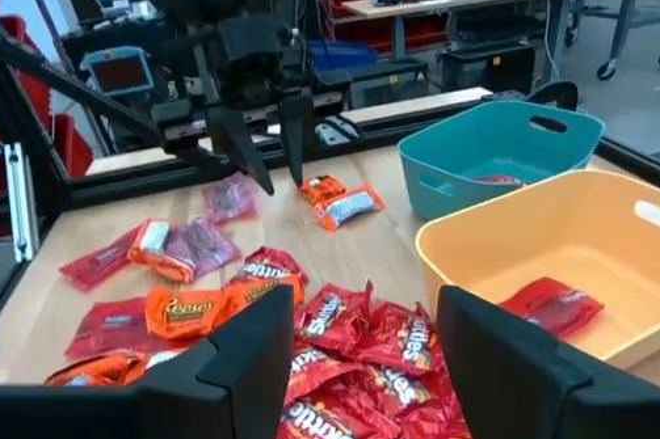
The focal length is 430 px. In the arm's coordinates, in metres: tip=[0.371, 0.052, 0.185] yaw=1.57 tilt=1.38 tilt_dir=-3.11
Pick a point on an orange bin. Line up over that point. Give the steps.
Orange bin: at (589, 229)
Where the gripper would land: below the image
Offset right in the image ≈ 0.202 m
Offset up in the image ≈ 0.245 m
Image right, in the arm's axes = (cos(yaw), sin(yaw)) = (cos(1.57), sin(1.57)) = (0.001, 1.000)
Image up, in the arm's axes = (-sin(yaw), cos(yaw)) = (-1.000, 0.001)
Move = offset right × image right + offset up × image up = 0.202 × (0.001, 1.000) + 0.245 × (-1.000, 0.001) = (-0.245, 0.202) m
Target = tip + move = (0.371, 0.052) + (-0.245, 0.202) = (0.126, 0.254) m
Length of the move = √((-0.245)² + 0.202²) = 0.318 m
Lined up already (within 0.02 m)? 0.318 ≥ 0.02, so no
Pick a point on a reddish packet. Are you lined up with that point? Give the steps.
Reddish packet: at (556, 307)
Where the gripper would land: below the image
Offset right in the image ≈ 0.142 m
Offset up in the image ≈ 0.169 m
Image right, in the arm's axes = (cos(yaw), sin(yaw)) = (cos(1.57), sin(1.57)) = (0.001, 1.000)
Image up, in the arm's axes = (-sin(yaw), cos(yaw)) = (-1.000, 0.001)
Move = offset right × image right + offset up × image up = 0.142 × (0.001, 1.000) + 0.169 × (-1.000, 0.001) = (-0.169, 0.142) m
Target = tip + move = (0.371, 0.052) + (-0.169, 0.142) = (0.202, 0.194) m
Length of the move = √((-0.169)² + 0.142²) = 0.221 m
Lined up (within 0.02 m)? 0.221 ≥ 0.02, so no
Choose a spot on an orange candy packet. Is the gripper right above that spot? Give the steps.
Orange candy packet: at (181, 312)
Where the gripper would land: below the image
Offset right in the image ≈ -0.169 m
Offset up in the image ≈ 0.194 m
Image right, in the arm's axes = (cos(yaw), sin(yaw)) = (cos(1.57), sin(1.57)) = (0.001, 1.000)
Image up, in the arm's axes = (-sin(yaw), cos(yaw)) = (-1.000, 0.001)
Move = offset right × image right + offset up × image up = -0.169 × (0.001, 1.000) + 0.194 × (-1.000, 0.001) = (-0.194, -0.169) m
Target = tip + move = (0.371, 0.052) + (-0.194, -0.169) = (0.177, -0.117) m
Length of the move = √((-0.194)² + (-0.169)²) = 0.257 m
Lined up (within 0.02 m)? 0.257 ≥ 0.02, so no
